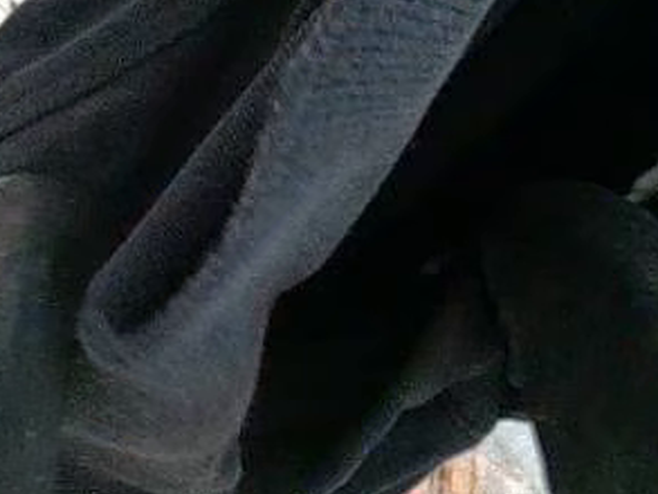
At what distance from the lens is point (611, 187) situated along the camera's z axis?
0.343ft

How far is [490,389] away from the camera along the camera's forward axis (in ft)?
0.362

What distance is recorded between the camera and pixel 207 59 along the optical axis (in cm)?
9.3

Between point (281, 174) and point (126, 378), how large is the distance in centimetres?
2.3

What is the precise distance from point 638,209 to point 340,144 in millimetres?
31

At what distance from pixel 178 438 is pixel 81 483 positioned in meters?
0.030

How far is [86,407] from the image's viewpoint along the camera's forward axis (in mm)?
79

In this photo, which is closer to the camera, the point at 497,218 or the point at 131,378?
the point at 131,378

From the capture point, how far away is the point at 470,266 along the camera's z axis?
0.341 ft

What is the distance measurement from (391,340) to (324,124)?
4.9 cm

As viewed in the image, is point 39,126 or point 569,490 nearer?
point 569,490

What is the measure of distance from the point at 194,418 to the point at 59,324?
0.048 feet

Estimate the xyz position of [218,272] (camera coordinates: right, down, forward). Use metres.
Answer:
(-0.009, 0.002, 0.071)

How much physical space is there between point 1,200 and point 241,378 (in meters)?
0.029

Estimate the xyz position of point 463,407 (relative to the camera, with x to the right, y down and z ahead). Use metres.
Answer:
(0.016, 0.019, 0.114)

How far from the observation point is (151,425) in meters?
0.079

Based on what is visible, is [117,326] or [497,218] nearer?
[117,326]

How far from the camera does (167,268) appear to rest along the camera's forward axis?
0.074m

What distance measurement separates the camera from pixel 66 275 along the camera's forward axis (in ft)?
0.255

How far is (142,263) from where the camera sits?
0.074 meters

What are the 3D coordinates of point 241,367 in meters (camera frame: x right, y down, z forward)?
(-0.008, 0.010, 0.080)
